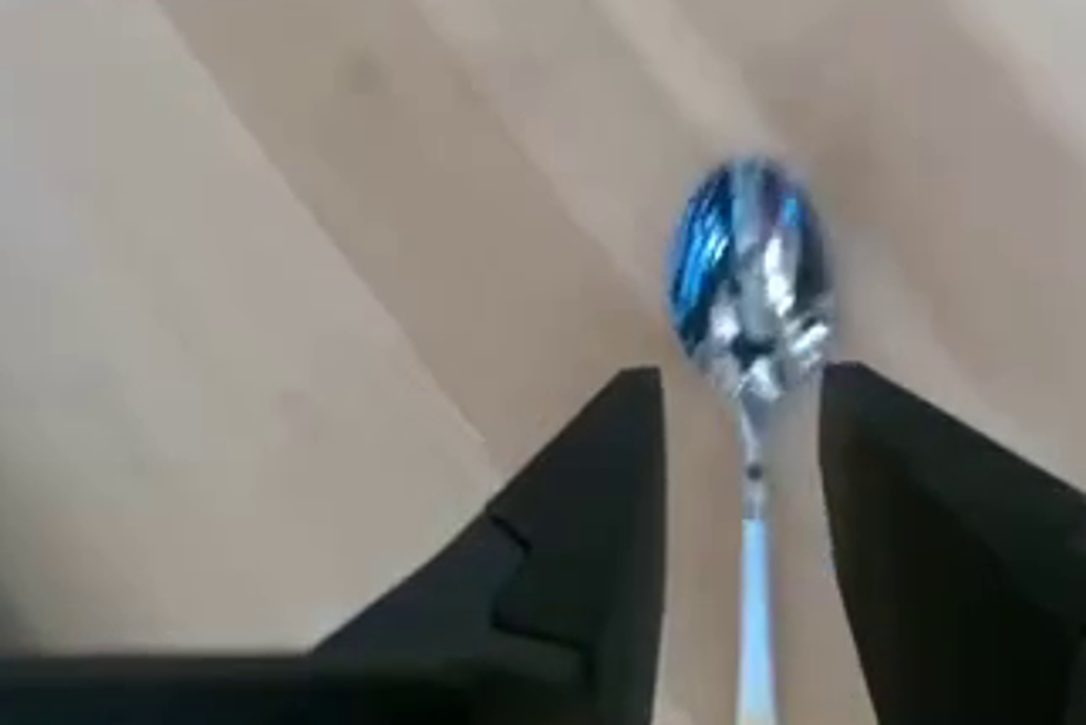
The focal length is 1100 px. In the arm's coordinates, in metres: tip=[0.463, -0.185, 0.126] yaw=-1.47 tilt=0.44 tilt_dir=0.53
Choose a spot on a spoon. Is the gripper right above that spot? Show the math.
Spoon: at (750, 295)
Spot straight below the gripper: (800, 348)
Gap right in the image: about -0.010 m
Gap up in the image: about 0.010 m
Image right, in the arm's axes = (cos(yaw), sin(yaw)) = (cos(-1.47), sin(-1.47)) = (0.101, -0.995)
Image up, in the arm's axes = (-sin(yaw), cos(yaw)) = (0.995, 0.101)
Move = gap right * image right + gap up * image up = -0.010 * (0.101, -0.995) + 0.010 * (0.995, 0.101) = (0.009, 0.011) m
New position = tip + move = (0.463, -0.185) + (0.009, 0.011) = (0.472, -0.174) m
Length of the move = sqrt(0.009^2 + 0.011^2) = 0.014 m
Lined up (within 0.02 m)? 0.014 < 0.02, so yes
